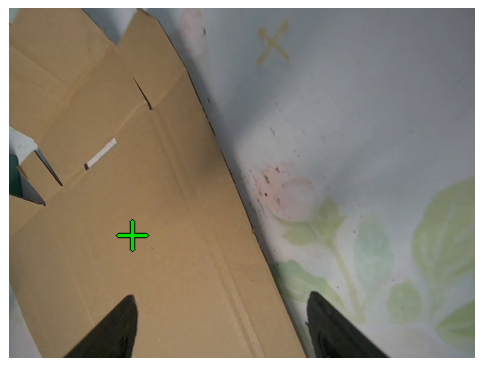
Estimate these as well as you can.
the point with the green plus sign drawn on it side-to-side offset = 4in left
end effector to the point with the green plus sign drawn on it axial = 4in
